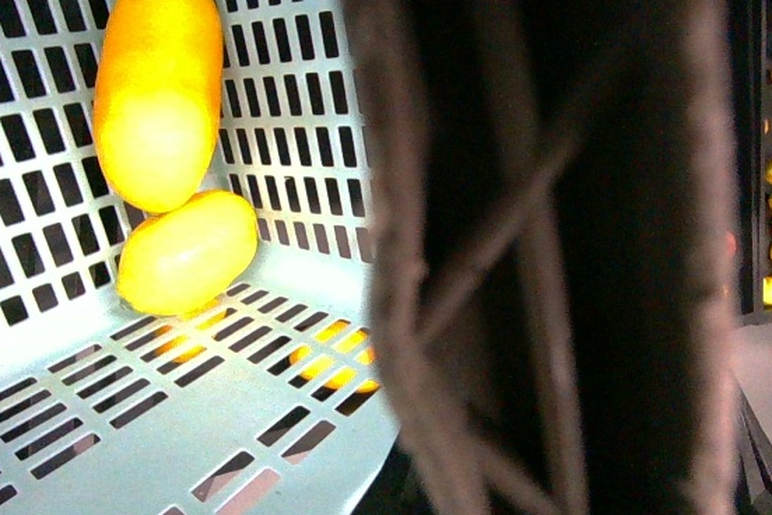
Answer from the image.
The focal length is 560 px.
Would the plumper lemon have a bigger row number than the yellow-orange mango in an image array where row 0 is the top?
yes
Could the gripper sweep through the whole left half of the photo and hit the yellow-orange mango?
yes
